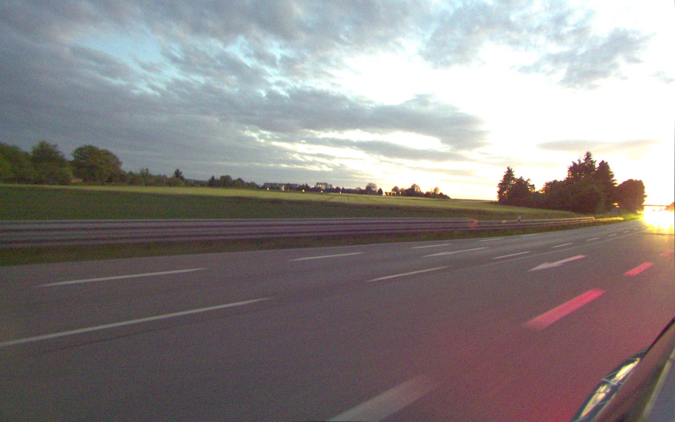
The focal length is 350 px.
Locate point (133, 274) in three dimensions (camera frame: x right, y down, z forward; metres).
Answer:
(-4.60, 1.50, 8.03)

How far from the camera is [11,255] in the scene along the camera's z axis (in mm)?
10139

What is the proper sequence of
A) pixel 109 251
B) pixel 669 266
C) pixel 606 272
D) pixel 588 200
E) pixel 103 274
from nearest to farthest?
pixel 103 274 < pixel 606 272 < pixel 669 266 < pixel 109 251 < pixel 588 200

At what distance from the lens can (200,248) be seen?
1311cm

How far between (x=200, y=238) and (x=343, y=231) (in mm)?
6435

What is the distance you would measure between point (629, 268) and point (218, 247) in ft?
42.6

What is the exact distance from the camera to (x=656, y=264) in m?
9.82

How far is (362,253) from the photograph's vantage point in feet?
40.2

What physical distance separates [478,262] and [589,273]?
103 inches

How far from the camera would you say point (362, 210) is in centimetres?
3523

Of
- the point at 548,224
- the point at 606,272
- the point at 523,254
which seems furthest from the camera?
the point at 548,224

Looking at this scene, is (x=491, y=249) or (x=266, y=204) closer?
(x=491, y=249)

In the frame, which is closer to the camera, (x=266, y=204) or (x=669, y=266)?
(x=669, y=266)

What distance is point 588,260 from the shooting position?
10.7 m

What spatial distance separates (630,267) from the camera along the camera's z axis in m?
9.39

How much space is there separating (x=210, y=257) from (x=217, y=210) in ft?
61.1

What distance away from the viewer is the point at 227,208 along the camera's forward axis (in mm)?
32350

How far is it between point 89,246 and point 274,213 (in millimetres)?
17536

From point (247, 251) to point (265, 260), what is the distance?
2.85 m

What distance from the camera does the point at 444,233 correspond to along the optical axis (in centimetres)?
2046

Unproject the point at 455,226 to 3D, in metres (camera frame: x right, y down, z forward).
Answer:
(7.32, 1.12, 20.87)

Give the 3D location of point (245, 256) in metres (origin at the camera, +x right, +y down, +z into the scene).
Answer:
(-2.84, 1.56, 11.30)

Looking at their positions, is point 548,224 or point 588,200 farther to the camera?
point 588,200
